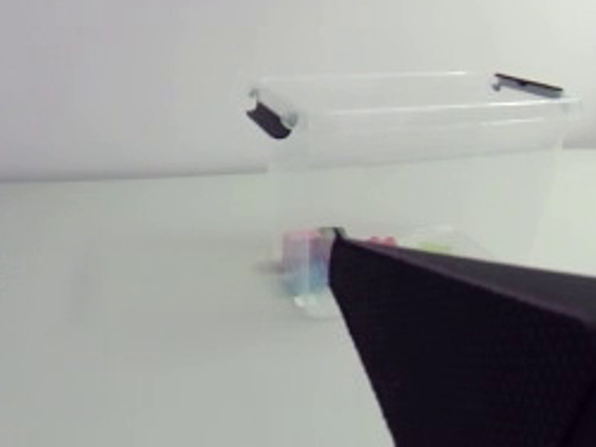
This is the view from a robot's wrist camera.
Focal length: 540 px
Q: How much deeper does pixel 506,106 sit in the image than pixel 101,407? [cm]
A: 8.0
Q: how far away is pixel 8,106 from the camera in this shot
[cm]
A: 67.2
Q: Tell me which of pixel 173,354 and pixel 266,441 sits nearer to the lens.
A: pixel 266,441
Q: Depth-wise, which is further back, pixel 444,15 or pixel 84,268?
A: pixel 444,15
Q: distance from pixel 506,106 to pixel 8,106? [cm]
A: 63.8
